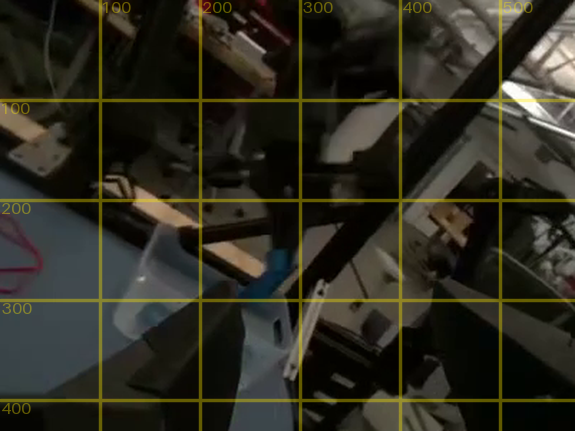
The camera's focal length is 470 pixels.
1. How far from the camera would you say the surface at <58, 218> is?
58.7 cm
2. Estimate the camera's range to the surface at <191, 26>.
241.2 cm
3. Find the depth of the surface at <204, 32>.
245.6 cm
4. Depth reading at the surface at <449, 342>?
9.5 cm
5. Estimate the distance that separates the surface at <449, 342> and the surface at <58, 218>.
58.8 cm
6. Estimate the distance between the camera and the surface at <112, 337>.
48.3 cm
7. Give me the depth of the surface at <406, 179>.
64.9 cm
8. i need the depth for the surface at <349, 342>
79.9 cm
